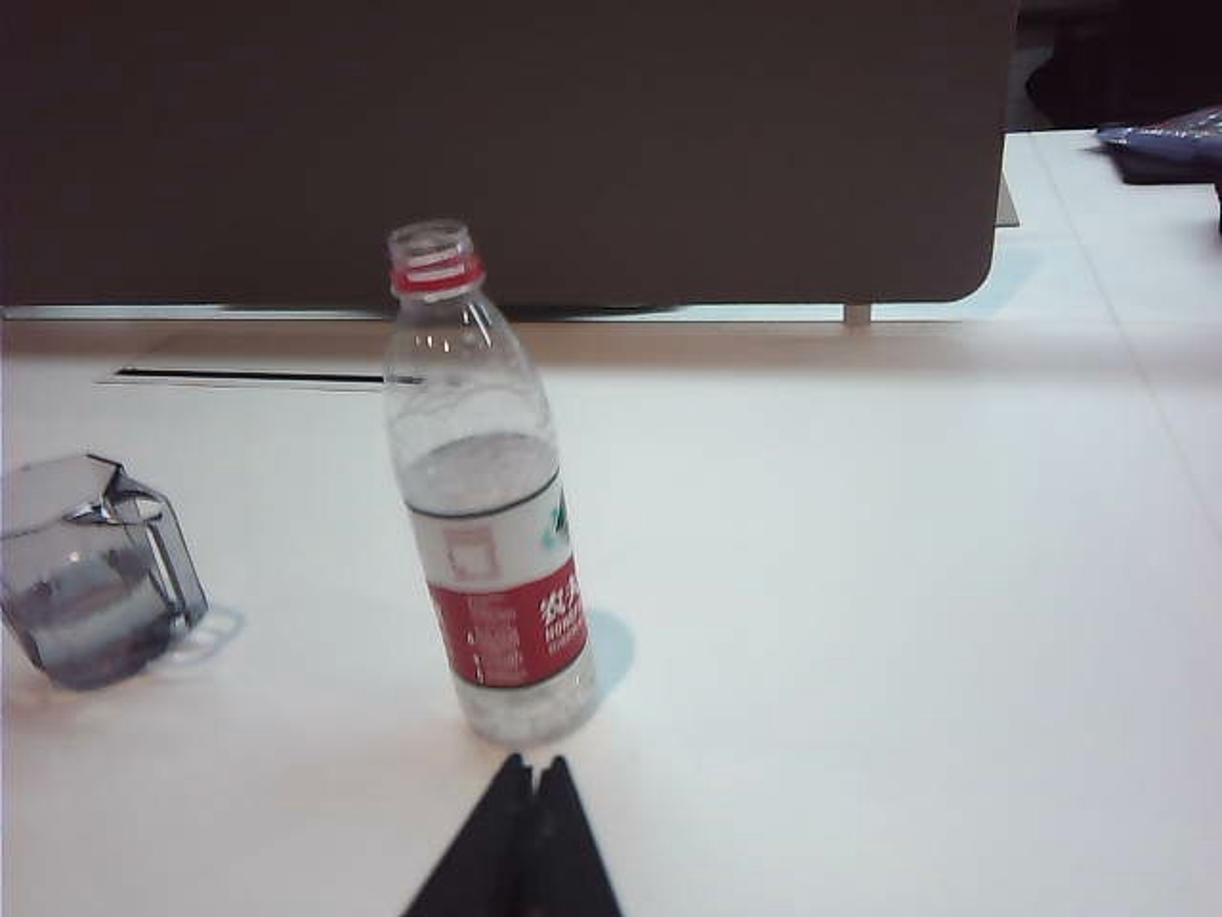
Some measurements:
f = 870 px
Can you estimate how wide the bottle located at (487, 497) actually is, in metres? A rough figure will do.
0.06
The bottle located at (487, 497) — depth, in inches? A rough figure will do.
13
